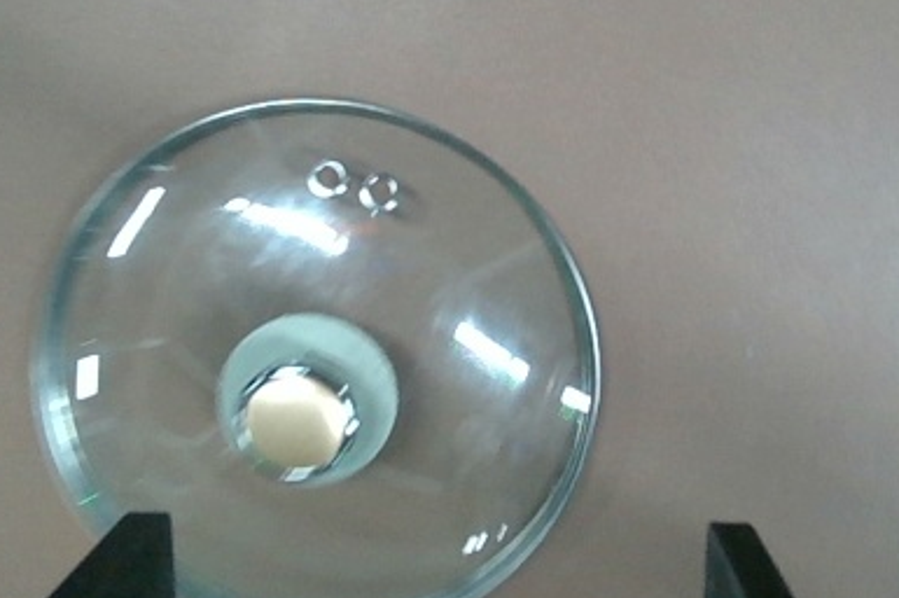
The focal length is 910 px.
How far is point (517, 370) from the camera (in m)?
0.397
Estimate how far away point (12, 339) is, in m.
0.388
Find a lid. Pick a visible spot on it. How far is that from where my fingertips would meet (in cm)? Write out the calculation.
Where the fingertips would meet: at (441, 569), depth ≈ 16.4 cm
Lid: at (321, 344), depth ≈ 35.8 cm
Ahead = object depth - fingertip depth = 35.8 - 16.4 = 19.4 cm
Right of the fingertips ≈ -5.9 cm
Down from the fingertips ≈ -1.6 cm
Total distance = sqrt(ahead^2 + right^2 + down^2) = sqrt(19.4^2 + (-5.9)^2 + (-1.6)^2) = 20.3 cm
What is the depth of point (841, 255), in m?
0.395
